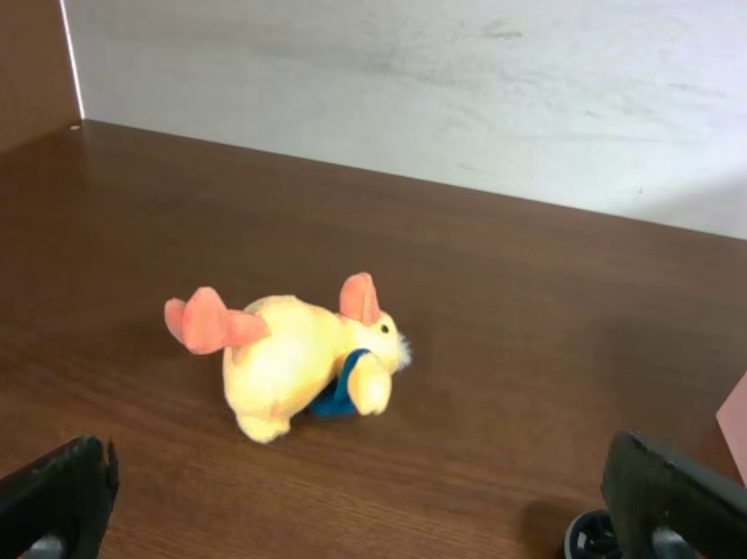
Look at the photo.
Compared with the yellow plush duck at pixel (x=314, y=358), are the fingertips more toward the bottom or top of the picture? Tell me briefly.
The fingertips are nearer the bottom of the picture than the yellow plush duck at pixel (x=314, y=358).
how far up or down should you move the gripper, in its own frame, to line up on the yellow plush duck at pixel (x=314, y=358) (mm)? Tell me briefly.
It's 90 mm down.
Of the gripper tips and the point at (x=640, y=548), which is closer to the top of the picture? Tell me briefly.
The gripper tips are nearer the top of the picture than the point at (x=640, y=548).
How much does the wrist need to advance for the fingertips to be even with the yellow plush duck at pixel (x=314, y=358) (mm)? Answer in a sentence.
The yellow plush duck at pixel (x=314, y=358) lies ahead of the gripper tips, along the gripper axis, by 161 mm.
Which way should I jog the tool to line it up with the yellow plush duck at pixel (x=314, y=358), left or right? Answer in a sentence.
With respect to the fingers, the yellow plush duck at pixel (x=314, y=358) is located on the left.
